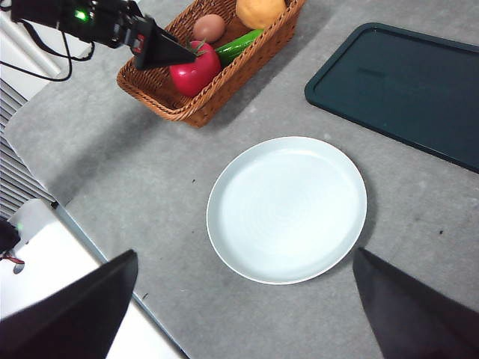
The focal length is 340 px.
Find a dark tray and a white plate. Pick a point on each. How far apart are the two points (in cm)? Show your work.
Dark tray: pixel (408, 87), depth ≈ 42.6 cm
White plate: pixel (287, 209), depth ≈ 39.6 cm
Gap in the image plane ≈ 21.7 cm
Depth gap = 42.6 - 39.6 = 3.0 cm
Distance = √(gap in the image plane² + depth gap²) = √(21.7² + 3.0²) = 21.9 cm
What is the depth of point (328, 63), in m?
0.49
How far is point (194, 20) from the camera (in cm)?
57.9
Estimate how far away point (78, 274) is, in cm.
45.1
